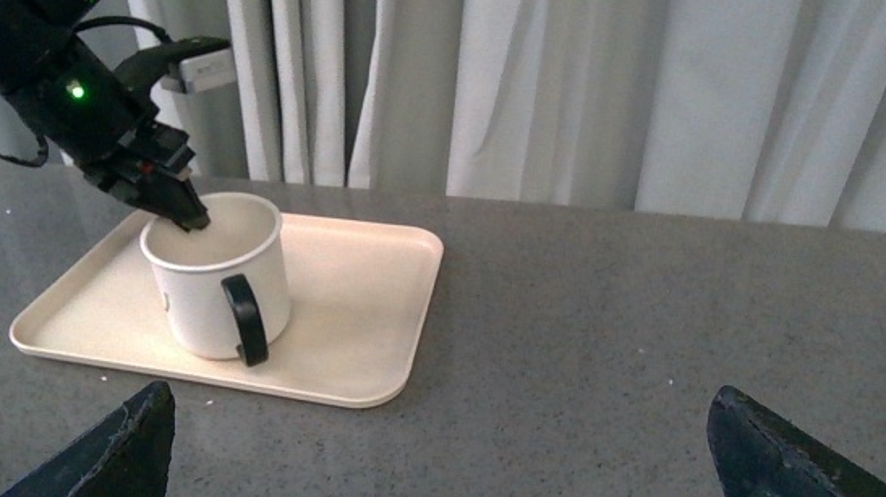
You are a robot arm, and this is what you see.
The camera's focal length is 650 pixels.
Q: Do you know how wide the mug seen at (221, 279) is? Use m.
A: 0.088 m
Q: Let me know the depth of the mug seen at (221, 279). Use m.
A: 0.413 m
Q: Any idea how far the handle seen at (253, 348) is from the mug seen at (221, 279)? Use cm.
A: 5.2 cm
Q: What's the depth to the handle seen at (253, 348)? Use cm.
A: 42.8 cm
